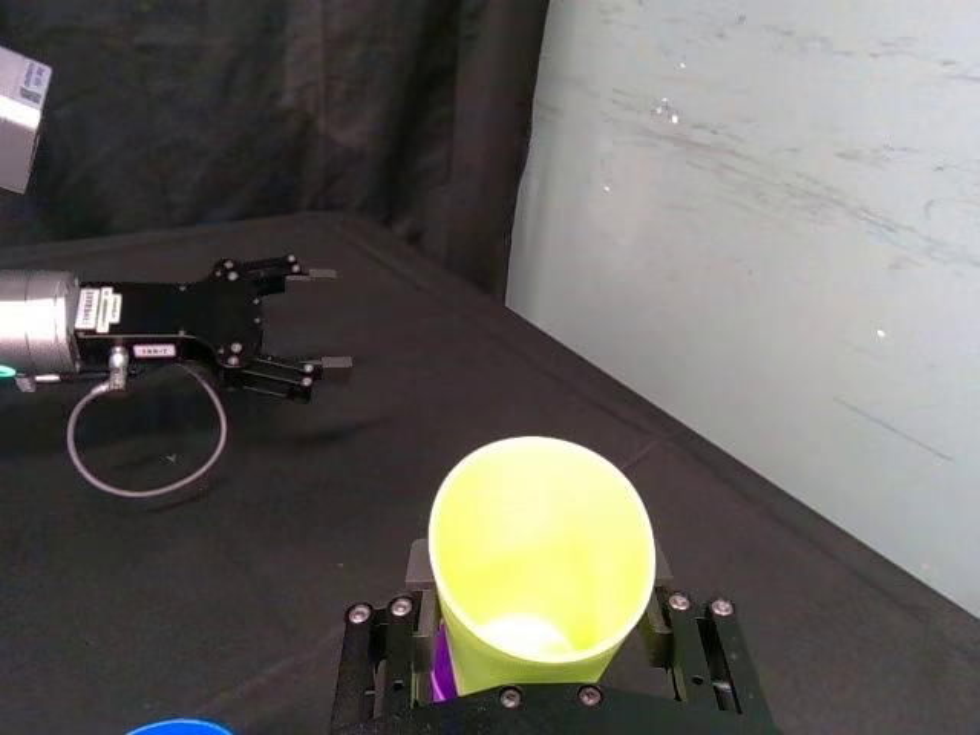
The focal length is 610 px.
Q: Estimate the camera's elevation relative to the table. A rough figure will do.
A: The camera is at 30 cm.
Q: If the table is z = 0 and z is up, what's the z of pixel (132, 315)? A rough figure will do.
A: It's 11 cm up.
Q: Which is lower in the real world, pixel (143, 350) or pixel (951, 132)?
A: It's pixel (143, 350).
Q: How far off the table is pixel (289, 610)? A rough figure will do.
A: Its height is 0 cm.
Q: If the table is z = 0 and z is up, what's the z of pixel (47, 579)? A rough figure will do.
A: It's 0 cm up.
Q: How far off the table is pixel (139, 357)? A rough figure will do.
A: Its height is 9 cm.
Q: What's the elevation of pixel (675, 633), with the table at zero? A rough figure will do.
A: Its height is 18 cm.
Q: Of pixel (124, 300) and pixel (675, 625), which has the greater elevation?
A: Pixel (675, 625) is higher.
